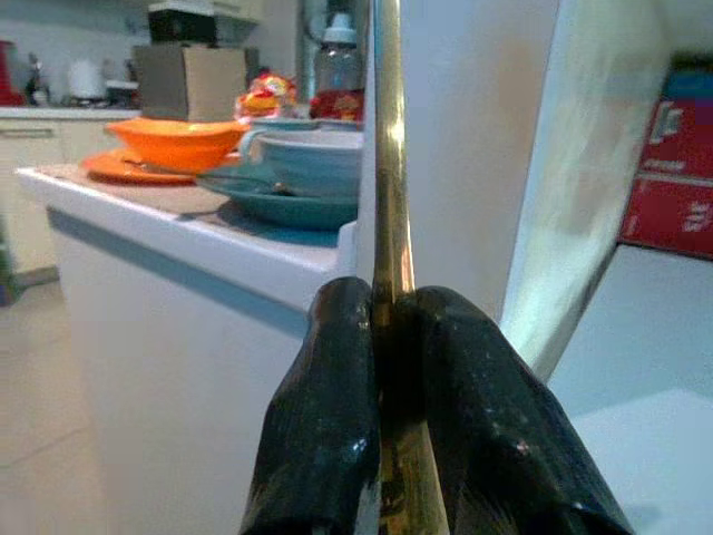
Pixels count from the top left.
> Of the two, pixel [296, 201] and pixel [439, 89], which one is farther back?
pixel [296, 201]
> Give me the range from the camera to pixel [570, 46]. Use cm.
17.8 centimetres
> Which is the more distant of pixel [214, 276] and pixel [450, 215]?
pixel [214, 276]
> Where along the depth axis is pixel [673, 499], counting from the camera in cm?
20.6 centimetres
> If you measured straight from pixel [643, 254] to pixel [570, 46] with a ruler, what would you get in cm?
48.0 centimetres
